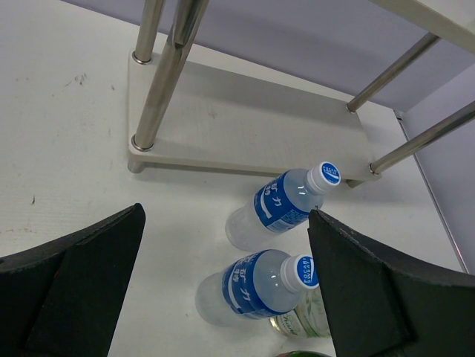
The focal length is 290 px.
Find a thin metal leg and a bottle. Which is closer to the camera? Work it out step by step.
Thin metal leg: pixel (190, 10), depth ≈ 22.8 cm
Bottle: pixel (283, 204), depth ≈ 34.3 cm
Compare the depths: 22.8 < 34.3
Closer to the camera: thin metal leg
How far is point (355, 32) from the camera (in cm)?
66.1
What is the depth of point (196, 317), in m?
0.383
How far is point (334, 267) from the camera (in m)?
0.111
